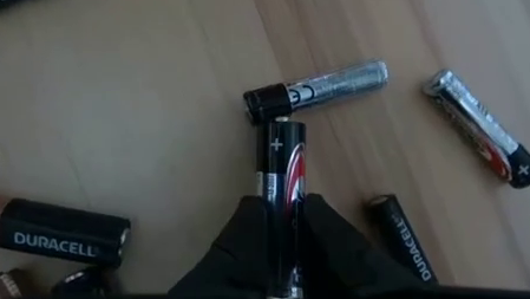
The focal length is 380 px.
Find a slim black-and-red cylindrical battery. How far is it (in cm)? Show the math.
Location: (282, 132)
Edges: (281, 121), (281, 298)
Size in pixels = 298 - 121 = 177 px
True size ≈ 4.8 cm
Depth = focal length × true size / size in pixels = 380 × 4.8 / 177 = 10.3 cm
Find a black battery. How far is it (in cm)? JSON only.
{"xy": [384, 209], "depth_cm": 11.2}
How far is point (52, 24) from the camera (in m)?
0.118
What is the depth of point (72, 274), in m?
0.103
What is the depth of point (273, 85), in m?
0.114
